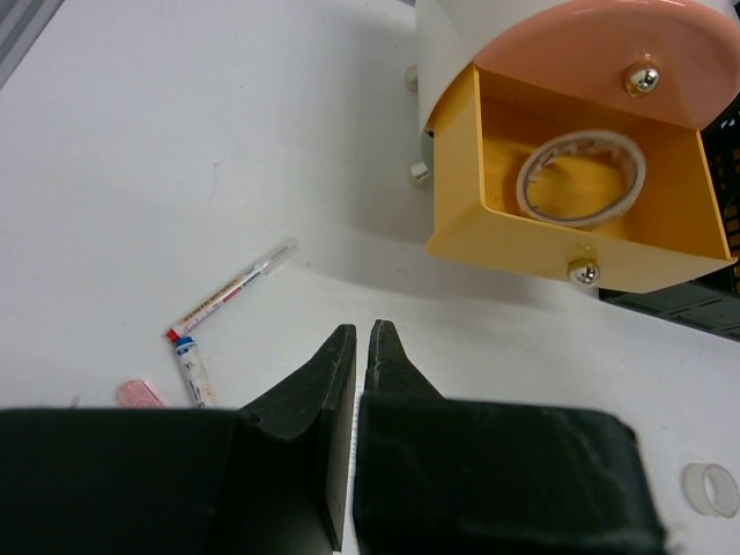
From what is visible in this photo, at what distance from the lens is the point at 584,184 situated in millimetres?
410

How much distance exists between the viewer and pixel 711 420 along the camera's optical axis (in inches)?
19.64

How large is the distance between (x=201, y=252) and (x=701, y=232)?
15.88 inches

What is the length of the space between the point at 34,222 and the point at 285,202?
19.6cm

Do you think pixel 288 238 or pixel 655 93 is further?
pixel 288 238

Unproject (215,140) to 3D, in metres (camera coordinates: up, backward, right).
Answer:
(0.132, -0.415, -0.145)

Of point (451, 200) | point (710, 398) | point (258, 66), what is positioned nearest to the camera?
point (451, 200)

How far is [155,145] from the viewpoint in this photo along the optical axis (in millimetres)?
396

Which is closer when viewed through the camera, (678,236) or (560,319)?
(678,236)

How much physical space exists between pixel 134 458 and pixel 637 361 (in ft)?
1.819

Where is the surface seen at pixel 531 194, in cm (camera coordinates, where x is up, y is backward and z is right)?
(7.6, -38.4, 13.5)

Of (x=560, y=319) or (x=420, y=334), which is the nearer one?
(x=420, y=334)

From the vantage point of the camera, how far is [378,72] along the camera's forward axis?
0.505 m

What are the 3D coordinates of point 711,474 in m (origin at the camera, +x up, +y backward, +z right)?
(-0.203, -0.473, 0.359)

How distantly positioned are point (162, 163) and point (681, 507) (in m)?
0.597

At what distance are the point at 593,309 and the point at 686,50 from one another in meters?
0.273

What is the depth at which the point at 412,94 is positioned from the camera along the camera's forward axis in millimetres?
511

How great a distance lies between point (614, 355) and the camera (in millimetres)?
484

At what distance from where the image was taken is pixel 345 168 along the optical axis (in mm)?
450

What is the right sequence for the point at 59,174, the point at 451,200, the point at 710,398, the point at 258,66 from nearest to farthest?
the point at 451,200
the point at 59,174
the point at 258,66
the point at 710,398

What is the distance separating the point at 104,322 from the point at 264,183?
0.582 feet

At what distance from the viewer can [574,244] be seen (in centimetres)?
30.6

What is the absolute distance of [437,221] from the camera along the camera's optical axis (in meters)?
0.328
